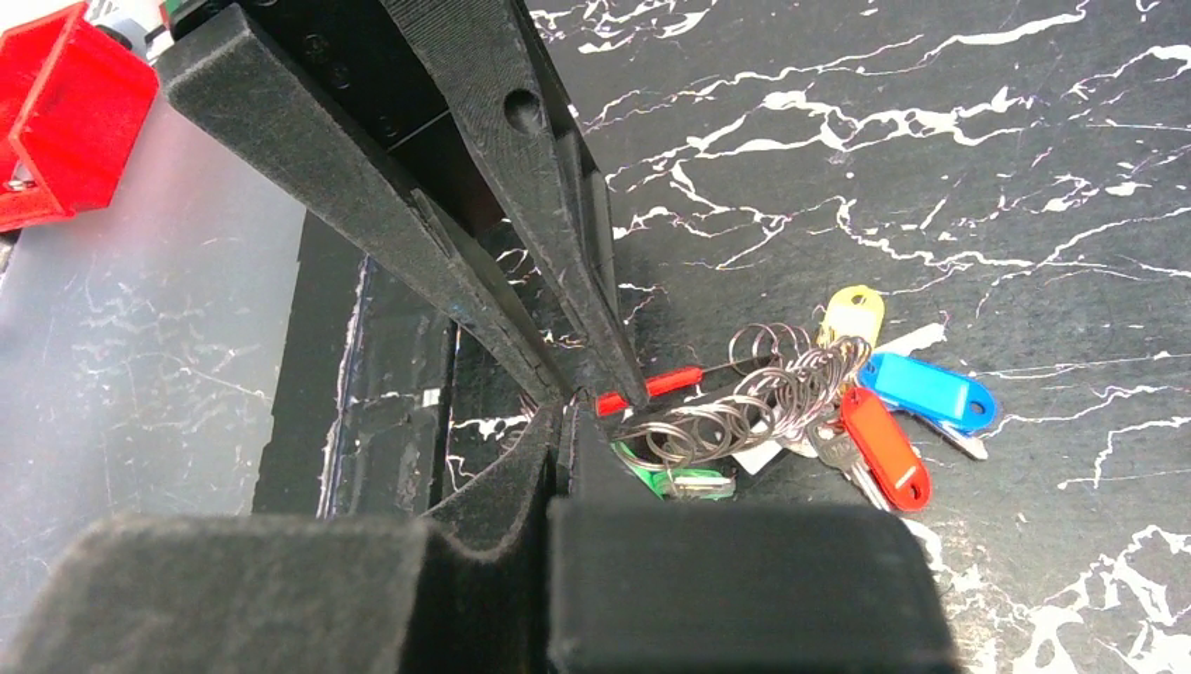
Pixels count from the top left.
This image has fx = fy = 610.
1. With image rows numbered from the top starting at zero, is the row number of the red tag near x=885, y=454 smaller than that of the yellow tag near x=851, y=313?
no
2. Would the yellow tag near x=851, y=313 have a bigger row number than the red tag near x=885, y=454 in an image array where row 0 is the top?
no
